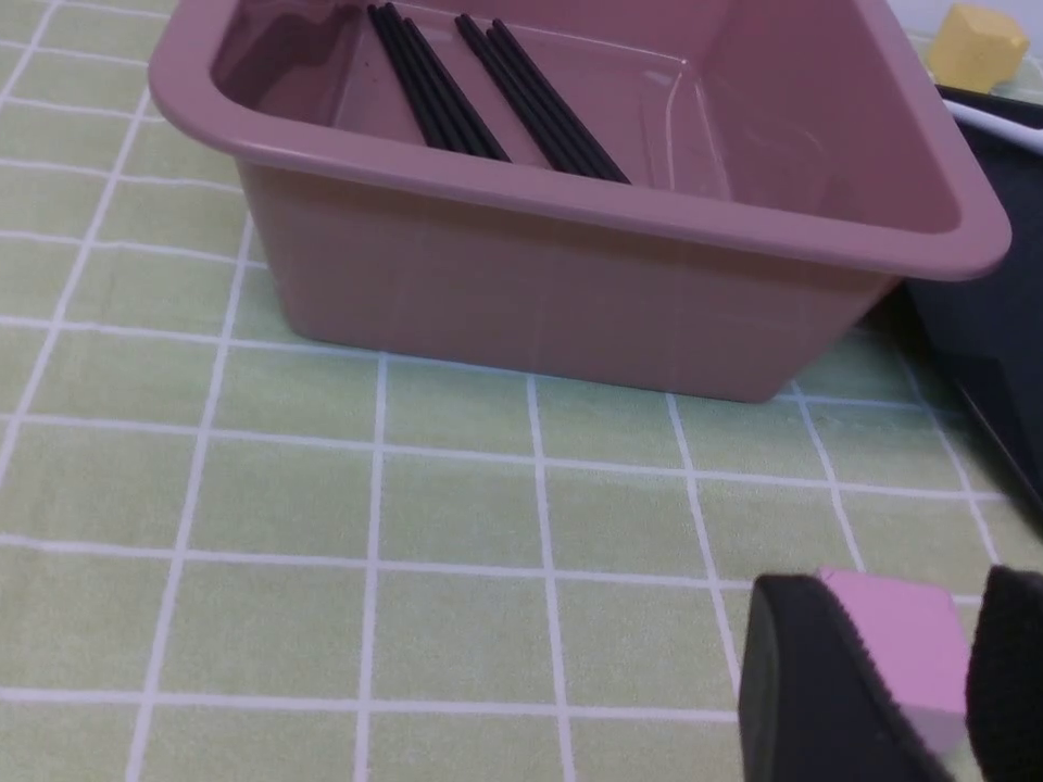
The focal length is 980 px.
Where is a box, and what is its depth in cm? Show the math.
Location: (582, 294)
Endpoints: (248, 201), (997, 201)
Size in pixels = 997 − 248 = 749 px
Physical size ≈ 21.4 cm
Distance from the camera = focal length × physical size / size in pixels = 980 × 21.4 / 749 = 28.0 cm
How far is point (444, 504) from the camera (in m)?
0.291
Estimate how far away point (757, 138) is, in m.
0.423
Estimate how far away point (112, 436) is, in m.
0.283
